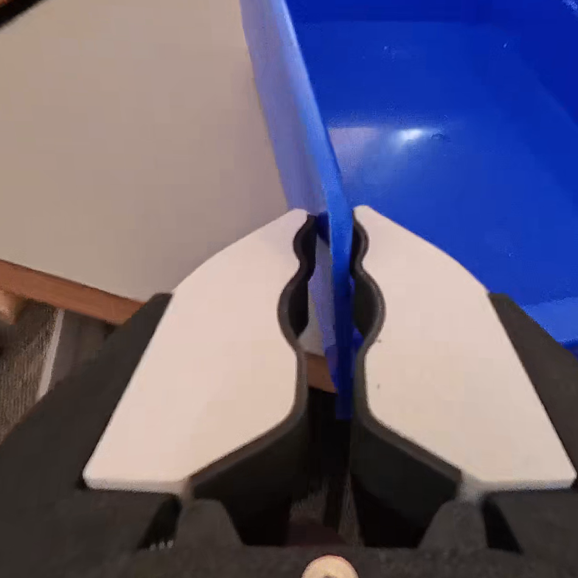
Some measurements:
The spot at pixel (488, 19) and the spot at pixel (362, 390): which one is nearer to the camera?
the spot at pixel (362, 390)

Does the spot at pixel (195, 109) or the spot at pixel (283, 454) sit farther from the camera?
the spot at pixel (195, 109)

Distance of the spot at pixel (470, 492) from the lens?
about 6.2cm

Quick one: depth of the spot at pixel (278, 471)?
about 7.4cm

distance camera the spot at pixel (477, 406)
about 7.1cm

distance from the spot at pixel (195, 109) to the spot at pixel (477, 406)?
about 27.3cm

